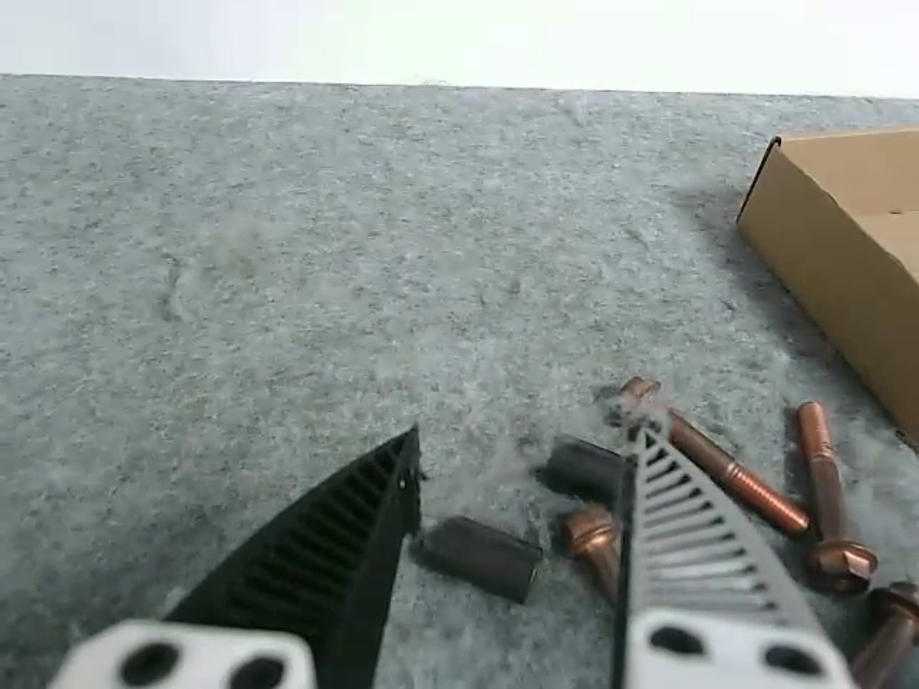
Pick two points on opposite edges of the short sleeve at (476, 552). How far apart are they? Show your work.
Real span ≈ 1.7 cm
Edges: (465, 582), (487, 526)
Span in the image = √((487 - 465)² + (582 - 526)²) = 60 px
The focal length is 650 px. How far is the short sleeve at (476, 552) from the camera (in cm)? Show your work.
Distance = focal length × real span / span in the image = 650 × 1.7 / 60 = 18.4 cm
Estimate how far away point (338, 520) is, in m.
0.104
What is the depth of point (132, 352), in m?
0.251
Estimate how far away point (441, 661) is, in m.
0.180
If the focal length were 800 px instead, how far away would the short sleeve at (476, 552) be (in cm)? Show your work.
Distance = focal length × real span / span in the image = 800 × 1.7 / 60 = 22.7 cm
